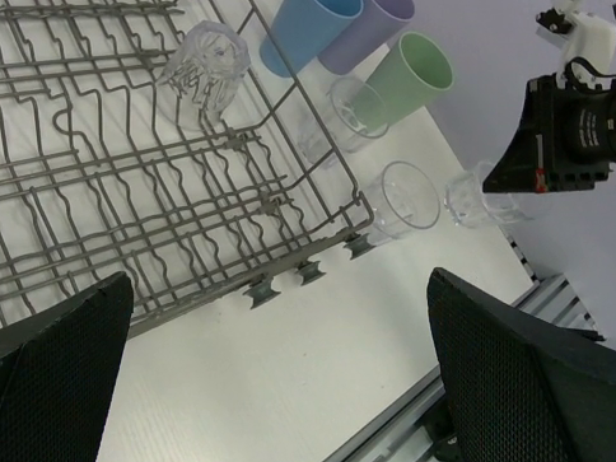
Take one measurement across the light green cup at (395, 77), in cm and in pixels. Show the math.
Physical size ≈ 7.2 cm
Opposite edges: (383, 60), (417, 108)
Apparent size = √((417 − 383)² + (108 − 60)²) = 59 px
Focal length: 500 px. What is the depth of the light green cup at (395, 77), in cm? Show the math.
Depth = focal length × physical size ÷ apparent size = 500 × 7.2 ÷ 59 = 61.0 cm
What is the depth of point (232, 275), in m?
0.497
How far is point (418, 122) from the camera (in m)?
0.766
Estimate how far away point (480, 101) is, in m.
0.805
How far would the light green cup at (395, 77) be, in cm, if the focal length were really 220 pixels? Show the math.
Depth = focal length × physical size ÷ apparent size = 220 × 7.2 ÷ 59 = 26.8 cm
